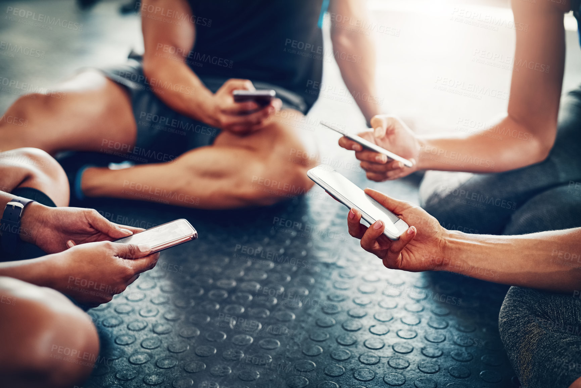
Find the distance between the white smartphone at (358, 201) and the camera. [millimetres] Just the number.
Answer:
779
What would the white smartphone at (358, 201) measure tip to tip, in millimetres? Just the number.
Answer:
144
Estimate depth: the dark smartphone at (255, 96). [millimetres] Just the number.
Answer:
944
